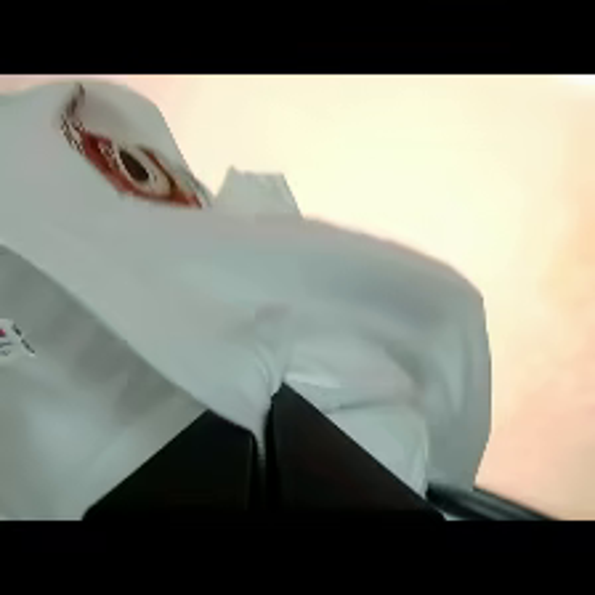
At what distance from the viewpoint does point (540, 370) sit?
1.530 feet

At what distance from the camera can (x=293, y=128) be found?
49.3 centimetres

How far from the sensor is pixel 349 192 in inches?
19.17

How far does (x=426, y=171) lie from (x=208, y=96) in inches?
7.38

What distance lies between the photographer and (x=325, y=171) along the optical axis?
1.606ft

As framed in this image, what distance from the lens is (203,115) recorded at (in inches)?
19.84

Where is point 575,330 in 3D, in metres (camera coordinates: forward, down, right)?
(0.460, 0.000, 0.238)

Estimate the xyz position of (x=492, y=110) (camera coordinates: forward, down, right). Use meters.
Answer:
(0.450, -0.162, 0.172)

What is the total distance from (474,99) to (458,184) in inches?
2.43

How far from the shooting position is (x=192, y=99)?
0.51 m

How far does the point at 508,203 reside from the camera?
462mm

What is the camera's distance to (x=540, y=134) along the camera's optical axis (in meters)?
0.44

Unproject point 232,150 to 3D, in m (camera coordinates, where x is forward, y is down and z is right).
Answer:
(0.501, -0.149, -0.021)

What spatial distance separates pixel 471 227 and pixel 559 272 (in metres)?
0.07

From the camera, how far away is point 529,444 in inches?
18.56

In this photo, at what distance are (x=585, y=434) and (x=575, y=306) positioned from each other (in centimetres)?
9.7

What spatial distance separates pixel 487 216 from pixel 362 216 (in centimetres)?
9.4

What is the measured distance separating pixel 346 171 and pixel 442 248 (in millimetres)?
97
